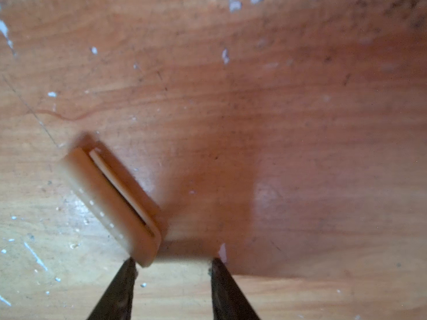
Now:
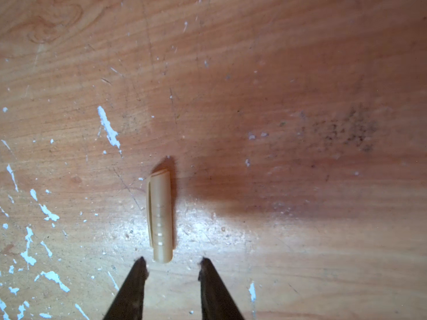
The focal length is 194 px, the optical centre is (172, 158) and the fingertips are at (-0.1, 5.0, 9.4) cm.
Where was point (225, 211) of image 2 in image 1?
[189, 143]
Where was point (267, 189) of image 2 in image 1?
[253, 103]
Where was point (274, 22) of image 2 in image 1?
out of view
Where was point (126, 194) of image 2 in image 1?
[32, 122]
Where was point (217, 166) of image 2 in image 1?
[176, 65]
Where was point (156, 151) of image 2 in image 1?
[72, 40]
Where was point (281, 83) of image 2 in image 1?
out of view
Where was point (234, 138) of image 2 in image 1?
[205, 8]
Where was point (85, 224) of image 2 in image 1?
out of view
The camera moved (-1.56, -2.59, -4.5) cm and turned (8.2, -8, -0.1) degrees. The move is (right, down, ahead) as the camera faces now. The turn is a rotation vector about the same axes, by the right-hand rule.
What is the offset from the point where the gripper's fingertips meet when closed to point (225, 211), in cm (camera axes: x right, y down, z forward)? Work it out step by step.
In image 1: (189, 143)
Lens distortion: small, but non-square pixels can throw off triangulation
Depth by eye: about 12.2 cm
Right of the camera: about 3.3 cm
Down from the camera: about 3.1 cm
Offset = (right, down, depth) - fingertips = (3.3, 3.1, 12.2) - (-0.1, 5.0, 9.4) = (3.4, -1.9, 2.8) cm
Between the fingers? no
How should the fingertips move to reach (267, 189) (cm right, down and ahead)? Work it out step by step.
In image 1: (253, 103)
Lens distortion: small
With the camera's turn undone = (253, 103) rotated by (-8.2, 8, 0.1) degrees = (284, 129)
Shift in y = 129 - 189 = -60 px
Pixels from centre = 129 - 158 = -29 px
Depth = (focal length * move down - pixels from centre * move ahead) / shift = (194 * (-2.59) - (-29) * (-4.5)) / (-60) = (-502.46 - 130.5) / (-60) = -632.96 / (-60) = 10.5 cm
Right of the camera = (x - centre x) * depth / focal length = (267 - 172) * 10.5 / 194 = 5.1 cm
Down from the camera = (y - centre y) * depth / focal length = (189 - 158) * 10.5 / 194 = 1.7 cm
Offset = (right, down, depth) - fingertips = (5.1, 1.7, 10.5) - (-0.1, 5.0, 9.4) = (5.2, -3.3, 1.1) cm
Between the fingers? no
